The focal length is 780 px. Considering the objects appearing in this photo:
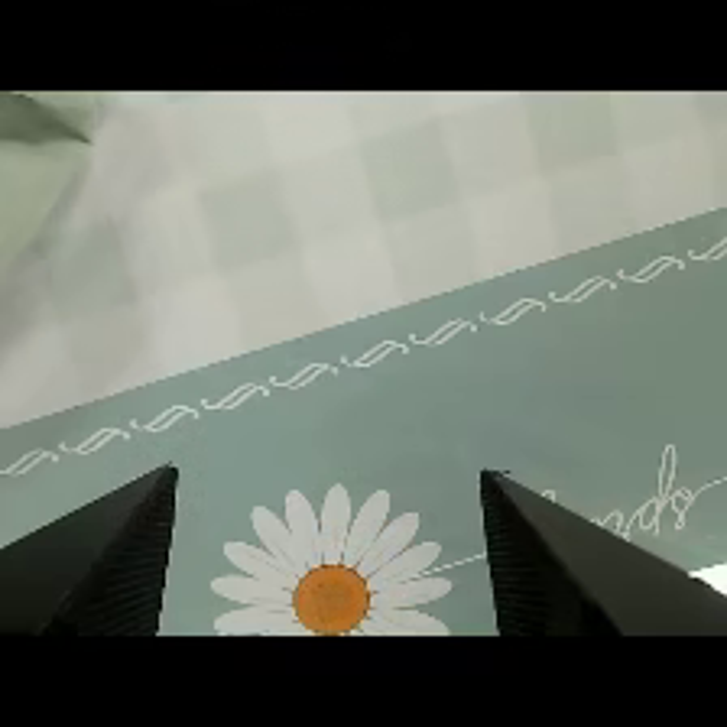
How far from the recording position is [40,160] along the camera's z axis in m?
0.342

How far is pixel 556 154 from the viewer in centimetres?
35.9

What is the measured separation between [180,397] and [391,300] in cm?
10.8

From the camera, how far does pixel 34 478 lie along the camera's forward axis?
14.28 inches

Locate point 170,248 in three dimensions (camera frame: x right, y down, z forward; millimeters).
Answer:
(-76, -58, 352)

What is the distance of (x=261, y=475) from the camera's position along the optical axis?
0.371 metres

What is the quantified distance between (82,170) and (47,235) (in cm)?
3.3

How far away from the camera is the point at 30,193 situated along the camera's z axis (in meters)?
0.344

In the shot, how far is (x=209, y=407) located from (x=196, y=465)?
29 millimetres

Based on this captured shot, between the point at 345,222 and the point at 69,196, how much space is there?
123 millimetres

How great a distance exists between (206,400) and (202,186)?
0.320 feet

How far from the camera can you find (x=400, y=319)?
14.41 inches

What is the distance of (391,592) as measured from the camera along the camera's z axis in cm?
38.6

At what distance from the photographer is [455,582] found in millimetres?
389

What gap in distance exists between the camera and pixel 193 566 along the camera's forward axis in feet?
1.231

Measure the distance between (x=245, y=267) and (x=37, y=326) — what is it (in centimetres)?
9.8

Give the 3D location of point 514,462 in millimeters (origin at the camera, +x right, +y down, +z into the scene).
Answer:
(86, 43, 384)

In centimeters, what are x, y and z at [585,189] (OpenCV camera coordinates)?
(11.5, -8.7, 36.3)
